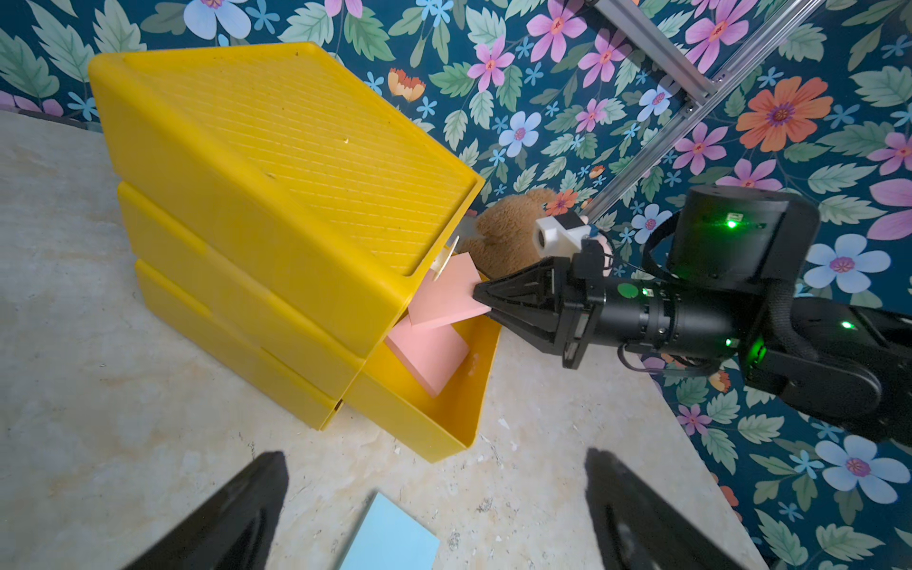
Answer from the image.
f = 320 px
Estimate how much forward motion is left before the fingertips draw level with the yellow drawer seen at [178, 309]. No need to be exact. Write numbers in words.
seventeen centimetres
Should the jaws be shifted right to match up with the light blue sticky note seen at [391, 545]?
no
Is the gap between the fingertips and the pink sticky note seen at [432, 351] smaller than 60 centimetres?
yes
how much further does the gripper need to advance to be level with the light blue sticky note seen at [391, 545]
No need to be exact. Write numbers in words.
ten centimetres
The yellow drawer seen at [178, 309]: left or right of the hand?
left
